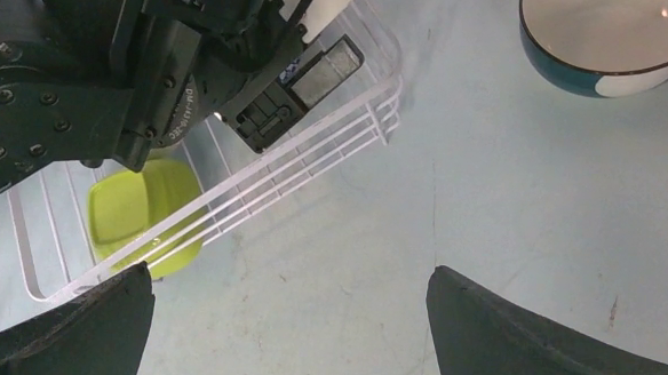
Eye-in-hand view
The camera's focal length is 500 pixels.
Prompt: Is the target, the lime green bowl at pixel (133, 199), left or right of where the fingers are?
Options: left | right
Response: left

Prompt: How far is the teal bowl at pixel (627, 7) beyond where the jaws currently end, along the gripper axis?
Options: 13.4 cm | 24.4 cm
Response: 24.4 cm

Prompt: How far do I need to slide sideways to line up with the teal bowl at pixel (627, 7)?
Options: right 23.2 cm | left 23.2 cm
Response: right 23.2 cm

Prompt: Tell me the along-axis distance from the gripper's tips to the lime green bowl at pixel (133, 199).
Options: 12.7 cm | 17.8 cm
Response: 17.8 cm

